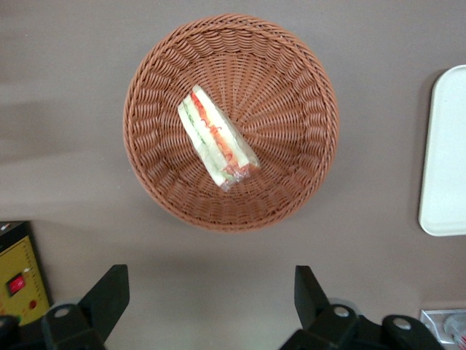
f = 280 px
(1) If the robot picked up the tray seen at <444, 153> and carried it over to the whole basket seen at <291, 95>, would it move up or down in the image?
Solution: up
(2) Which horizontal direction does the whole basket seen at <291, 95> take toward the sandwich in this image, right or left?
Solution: left
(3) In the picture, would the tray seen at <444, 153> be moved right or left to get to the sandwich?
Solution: left
